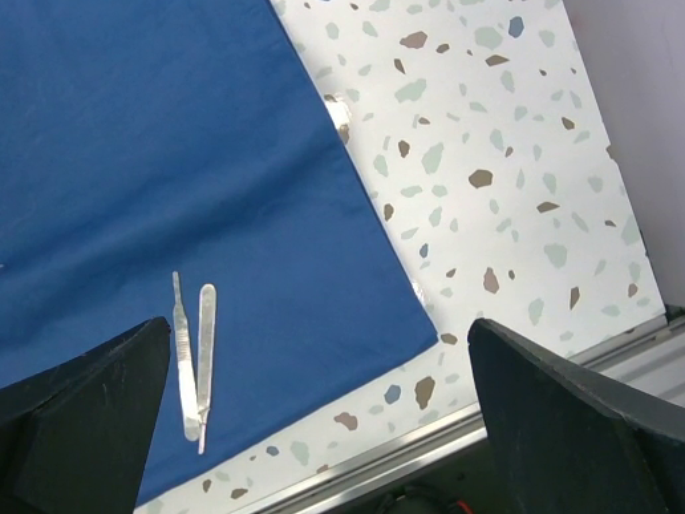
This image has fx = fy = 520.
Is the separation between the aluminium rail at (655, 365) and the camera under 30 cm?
nope
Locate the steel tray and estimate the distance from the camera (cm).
no steel tray in this image
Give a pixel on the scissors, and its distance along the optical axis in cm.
not in frame
